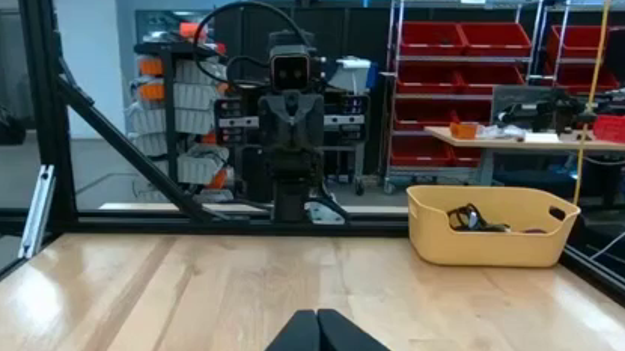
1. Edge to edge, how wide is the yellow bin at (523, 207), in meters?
0.196 m
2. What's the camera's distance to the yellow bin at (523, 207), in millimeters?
699 mm
